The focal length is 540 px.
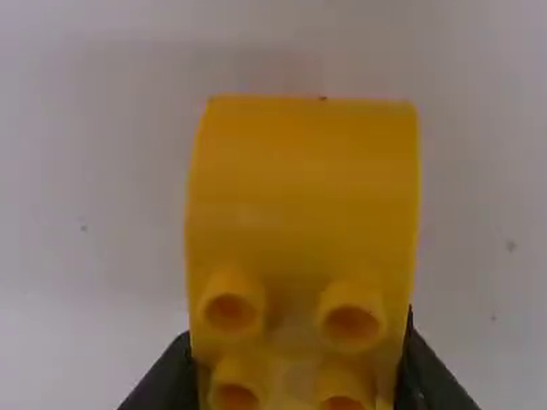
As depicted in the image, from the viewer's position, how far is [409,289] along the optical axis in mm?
75

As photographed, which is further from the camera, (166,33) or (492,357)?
(492,357)

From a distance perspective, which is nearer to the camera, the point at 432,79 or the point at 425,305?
the point at 432,79

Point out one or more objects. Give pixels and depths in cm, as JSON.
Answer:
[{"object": "curved yellow block", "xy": [301, 174], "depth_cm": 7.4}]

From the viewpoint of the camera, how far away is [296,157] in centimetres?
7.5

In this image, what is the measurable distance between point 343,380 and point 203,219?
3.1cm

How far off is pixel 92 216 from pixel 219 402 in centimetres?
6.0

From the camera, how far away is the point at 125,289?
0.445 feet

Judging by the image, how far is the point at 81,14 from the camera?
103 mm

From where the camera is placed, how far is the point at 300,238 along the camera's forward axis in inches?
2.92

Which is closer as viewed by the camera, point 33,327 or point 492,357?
point 492,357

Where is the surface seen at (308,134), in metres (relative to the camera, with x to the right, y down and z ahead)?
(0.005, -0.010, 0.076)

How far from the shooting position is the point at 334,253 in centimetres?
7.4

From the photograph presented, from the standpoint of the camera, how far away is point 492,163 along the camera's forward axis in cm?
10.2

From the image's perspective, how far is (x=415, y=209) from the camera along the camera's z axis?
72mm

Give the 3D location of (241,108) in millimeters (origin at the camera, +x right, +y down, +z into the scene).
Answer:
(-5, -15, 81)

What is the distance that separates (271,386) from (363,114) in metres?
0.044

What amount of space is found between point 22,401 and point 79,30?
0.117 metres
